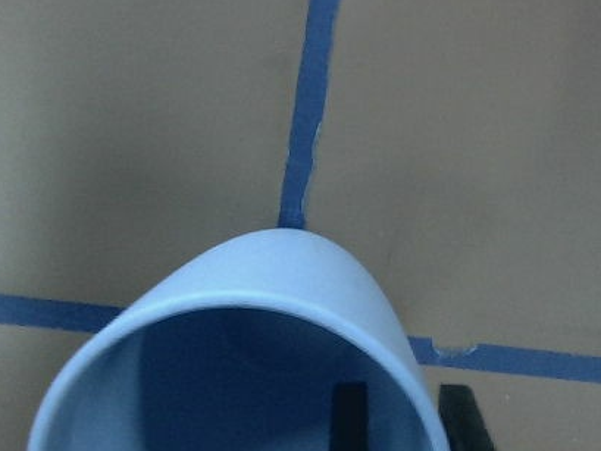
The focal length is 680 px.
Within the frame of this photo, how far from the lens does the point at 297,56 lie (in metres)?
0.22

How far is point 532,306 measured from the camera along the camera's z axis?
0.24 metres

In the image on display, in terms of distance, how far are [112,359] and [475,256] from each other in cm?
12.5

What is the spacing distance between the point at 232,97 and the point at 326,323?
0.11 m

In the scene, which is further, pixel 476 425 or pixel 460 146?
pixel 460 146

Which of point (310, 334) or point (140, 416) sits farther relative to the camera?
point (310, 334)

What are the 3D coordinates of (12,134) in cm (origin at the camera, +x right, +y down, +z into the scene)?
(-9.2, -3.0, 22.5)

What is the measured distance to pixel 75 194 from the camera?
0.751 feet

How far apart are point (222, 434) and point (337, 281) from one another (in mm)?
61

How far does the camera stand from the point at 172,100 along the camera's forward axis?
0.735 feet

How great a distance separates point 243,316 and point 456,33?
11.9cm

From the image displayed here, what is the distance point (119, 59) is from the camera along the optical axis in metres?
0.22

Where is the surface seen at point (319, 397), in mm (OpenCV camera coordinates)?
(6, 56, 228)

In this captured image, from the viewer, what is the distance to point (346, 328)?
0.14 m

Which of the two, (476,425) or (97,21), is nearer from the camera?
(476,425)

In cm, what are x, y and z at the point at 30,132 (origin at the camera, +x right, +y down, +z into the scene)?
(-8.7, -3.0, 22.5)

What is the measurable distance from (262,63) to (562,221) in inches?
4.61

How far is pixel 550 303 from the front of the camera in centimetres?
24.0

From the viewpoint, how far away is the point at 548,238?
236 mm

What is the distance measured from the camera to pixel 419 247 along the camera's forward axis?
0.771 feet

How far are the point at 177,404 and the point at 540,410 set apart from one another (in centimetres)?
13.1

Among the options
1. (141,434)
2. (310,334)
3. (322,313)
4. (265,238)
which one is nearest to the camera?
(322,313)

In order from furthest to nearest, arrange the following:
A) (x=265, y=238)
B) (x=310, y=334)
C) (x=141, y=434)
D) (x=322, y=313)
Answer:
1. (x=310, y=334)
2. (x=265, y=238)
3. (x=141, y=434)
4. (x=322, y=313)
